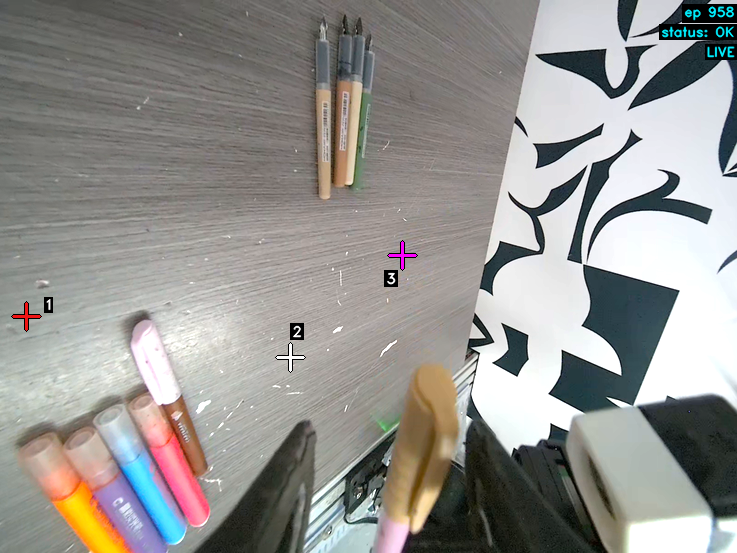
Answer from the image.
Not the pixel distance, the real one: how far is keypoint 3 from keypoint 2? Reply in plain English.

The distance separating keypoint 3 and keypoint 2 is roughly 17.8 centimeters.

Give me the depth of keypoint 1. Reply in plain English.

Measured from the camera, keypoint 1 is 17.2 centimeters away.

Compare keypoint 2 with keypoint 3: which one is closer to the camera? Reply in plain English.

Of keypoint 2 and keypoint 3, nearest the camera position is keypoint 2.

